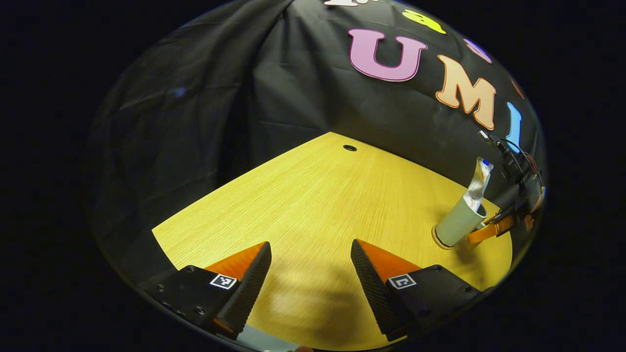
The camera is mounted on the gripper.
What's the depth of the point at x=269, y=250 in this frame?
The depth is 12.8 cm.
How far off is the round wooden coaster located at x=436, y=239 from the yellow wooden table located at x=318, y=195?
28.6 cm
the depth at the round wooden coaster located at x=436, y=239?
Roughly 23.1 cm from the viewpoint.
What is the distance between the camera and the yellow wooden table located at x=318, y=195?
About 32.0 cm.
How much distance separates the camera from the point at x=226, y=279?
It's roughly 6.2 cm from the lens.
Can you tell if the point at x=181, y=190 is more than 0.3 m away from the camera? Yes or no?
Yes.
